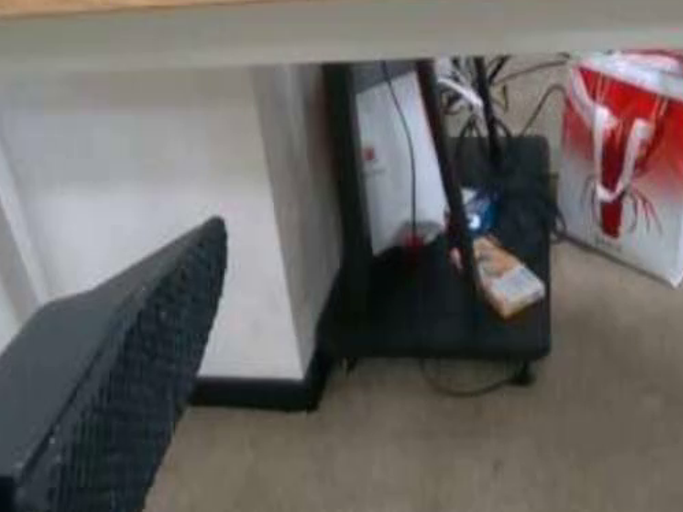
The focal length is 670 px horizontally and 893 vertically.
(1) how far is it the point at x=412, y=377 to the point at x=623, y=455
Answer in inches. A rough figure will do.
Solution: That's roughly 15 inches.
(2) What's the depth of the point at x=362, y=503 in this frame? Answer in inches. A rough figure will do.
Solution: I'd say 42 inches.
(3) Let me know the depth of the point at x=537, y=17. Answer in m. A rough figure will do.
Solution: Roughly 0.21 meters.
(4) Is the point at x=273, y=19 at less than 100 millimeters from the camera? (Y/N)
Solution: N.
